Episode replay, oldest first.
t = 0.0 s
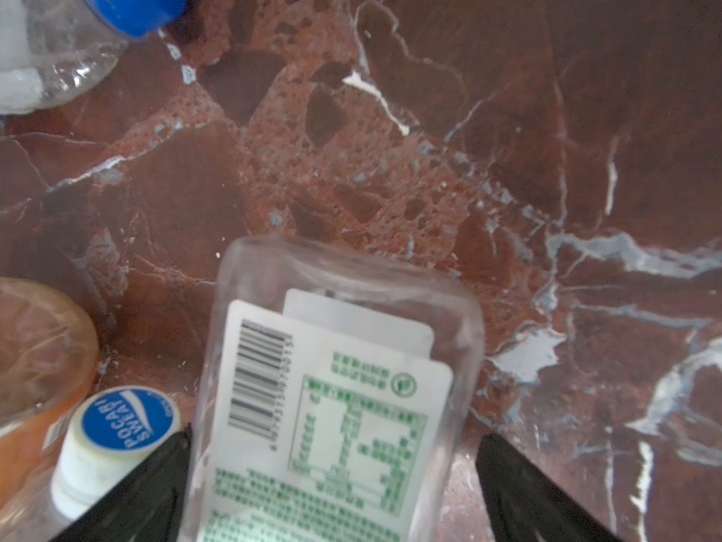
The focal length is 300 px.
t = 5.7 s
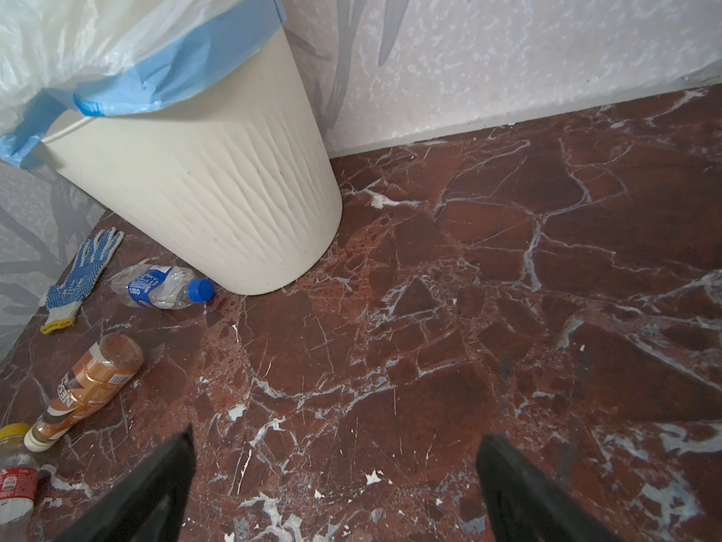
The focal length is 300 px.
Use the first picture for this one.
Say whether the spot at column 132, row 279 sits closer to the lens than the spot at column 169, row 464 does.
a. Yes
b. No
b.
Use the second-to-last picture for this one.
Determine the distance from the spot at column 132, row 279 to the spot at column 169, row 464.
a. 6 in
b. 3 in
b.
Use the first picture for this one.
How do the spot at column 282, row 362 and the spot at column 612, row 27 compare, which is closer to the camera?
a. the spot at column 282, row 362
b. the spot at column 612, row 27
a.
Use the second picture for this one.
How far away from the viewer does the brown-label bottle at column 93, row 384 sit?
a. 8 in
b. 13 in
b.
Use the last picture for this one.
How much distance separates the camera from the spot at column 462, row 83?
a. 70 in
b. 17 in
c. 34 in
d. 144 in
b.
